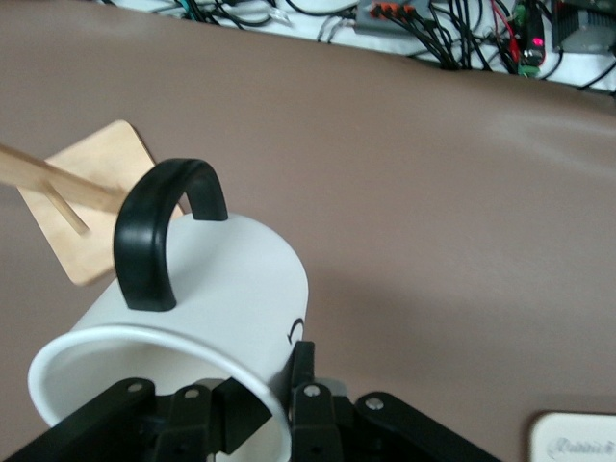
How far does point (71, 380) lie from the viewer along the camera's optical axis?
14.0 centimetres

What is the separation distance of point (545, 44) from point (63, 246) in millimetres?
711

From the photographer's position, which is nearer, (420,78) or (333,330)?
(333,330)

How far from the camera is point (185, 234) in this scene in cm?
14.9

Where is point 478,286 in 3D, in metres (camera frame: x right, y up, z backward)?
(0.226, -0.069, -0.500)

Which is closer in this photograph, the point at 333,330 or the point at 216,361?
the point at 216,361

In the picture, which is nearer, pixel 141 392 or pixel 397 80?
pixel 141 392

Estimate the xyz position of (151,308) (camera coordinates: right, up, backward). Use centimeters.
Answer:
(-4.9, -2.3, -11.5)

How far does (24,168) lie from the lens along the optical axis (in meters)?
0.316

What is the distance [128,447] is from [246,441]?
34 mm

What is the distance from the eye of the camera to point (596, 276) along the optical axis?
51.1 cm

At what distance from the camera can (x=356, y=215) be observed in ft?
1.635

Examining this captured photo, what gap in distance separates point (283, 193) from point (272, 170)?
34mm

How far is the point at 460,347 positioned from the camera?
492 millimetres

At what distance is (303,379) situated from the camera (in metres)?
0.129

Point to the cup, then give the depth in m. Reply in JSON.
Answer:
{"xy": [232, 279], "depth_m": 0.135}

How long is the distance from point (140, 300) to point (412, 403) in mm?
457

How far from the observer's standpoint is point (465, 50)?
522mm
